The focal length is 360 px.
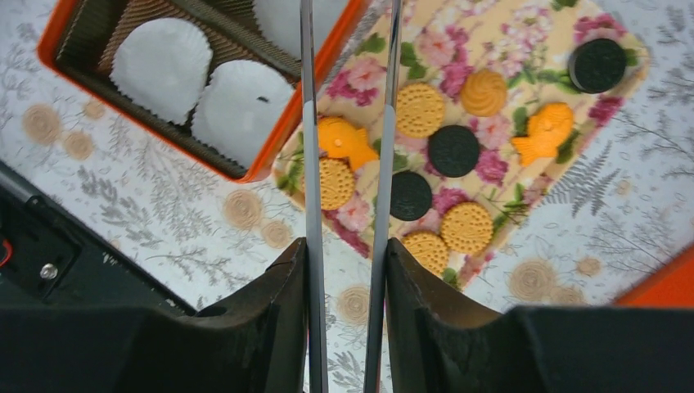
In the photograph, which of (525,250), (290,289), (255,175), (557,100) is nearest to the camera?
(290,289)

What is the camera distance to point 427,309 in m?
0.073

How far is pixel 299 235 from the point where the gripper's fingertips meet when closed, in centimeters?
20.4

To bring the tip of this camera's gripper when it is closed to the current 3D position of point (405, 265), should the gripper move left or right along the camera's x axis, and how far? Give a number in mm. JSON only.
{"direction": "right", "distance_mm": 17}

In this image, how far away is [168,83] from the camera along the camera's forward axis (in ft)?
1.079

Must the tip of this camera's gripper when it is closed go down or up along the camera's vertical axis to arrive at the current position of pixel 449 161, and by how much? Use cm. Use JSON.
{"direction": "up", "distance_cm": 5.3}

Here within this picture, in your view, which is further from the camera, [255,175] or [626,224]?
[626,224]

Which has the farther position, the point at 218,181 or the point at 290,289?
the point at 218,181

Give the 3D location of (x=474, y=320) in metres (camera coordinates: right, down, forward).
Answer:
(0.022, 0.022, 0.064)

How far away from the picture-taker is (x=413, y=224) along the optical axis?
0.336m

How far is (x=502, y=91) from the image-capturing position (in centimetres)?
30.9

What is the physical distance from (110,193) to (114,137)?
56 mm

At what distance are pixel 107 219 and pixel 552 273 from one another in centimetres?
44.4

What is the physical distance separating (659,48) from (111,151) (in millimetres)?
522

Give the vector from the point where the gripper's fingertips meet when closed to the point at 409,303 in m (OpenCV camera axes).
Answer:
(0.015, 0.007, -0.063)

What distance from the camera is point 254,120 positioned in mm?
332

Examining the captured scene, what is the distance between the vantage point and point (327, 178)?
32.4cm

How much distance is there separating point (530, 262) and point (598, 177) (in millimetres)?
102

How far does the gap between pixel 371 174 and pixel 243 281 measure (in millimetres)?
166

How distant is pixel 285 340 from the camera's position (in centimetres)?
8.8

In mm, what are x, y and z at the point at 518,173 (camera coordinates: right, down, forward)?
(156, -25, 328)

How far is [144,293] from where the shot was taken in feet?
1.175

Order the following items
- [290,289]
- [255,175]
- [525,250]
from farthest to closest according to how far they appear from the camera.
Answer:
[525,250] → [255,175] → [290,289]

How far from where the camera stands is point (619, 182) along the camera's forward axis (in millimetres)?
330

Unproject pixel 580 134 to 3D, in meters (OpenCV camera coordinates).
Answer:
(0.208, -0.060, 0.317)

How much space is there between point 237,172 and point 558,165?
284 millimetres
